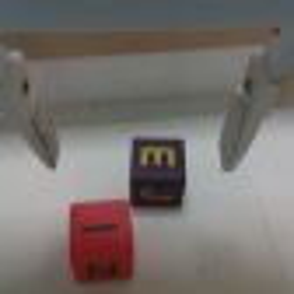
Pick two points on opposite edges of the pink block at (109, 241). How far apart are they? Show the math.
Real span ≈ 3.0 cm
Edge pixels: (71, 241), (131, 241)
Apparent span = 131 − 71 = 60 px
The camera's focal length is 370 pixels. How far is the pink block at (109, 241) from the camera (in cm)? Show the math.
Depth = focal length × real span / apparent span = 370 × 3.0 / 60 = 18.5 cm
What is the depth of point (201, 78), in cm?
29.5
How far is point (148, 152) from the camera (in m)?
0.23
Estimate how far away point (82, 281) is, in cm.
21.1
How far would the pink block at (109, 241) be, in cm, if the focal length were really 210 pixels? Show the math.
Depth = focal length × real span / apparent span = 210 × 3.0 / 60 = 10.5 cm
